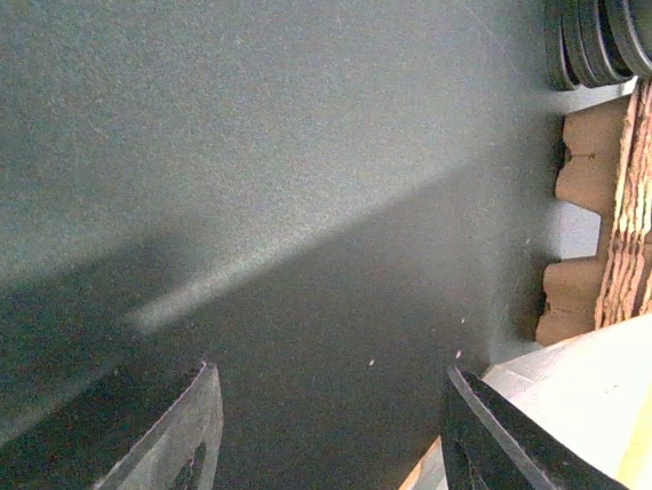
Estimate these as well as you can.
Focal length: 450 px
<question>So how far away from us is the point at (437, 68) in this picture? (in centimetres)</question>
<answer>16.9 centimetres.</answer>
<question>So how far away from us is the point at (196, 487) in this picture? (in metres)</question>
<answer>0.082 metres.</answer>
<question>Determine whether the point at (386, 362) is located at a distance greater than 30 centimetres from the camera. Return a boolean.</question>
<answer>False</answer>
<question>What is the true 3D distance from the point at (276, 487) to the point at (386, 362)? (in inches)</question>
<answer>2.4 inches.</answer>
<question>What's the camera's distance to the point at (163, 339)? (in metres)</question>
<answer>0.098 metres.</answer>
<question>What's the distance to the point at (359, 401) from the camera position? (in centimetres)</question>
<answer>16.2 centimetres.</answer>
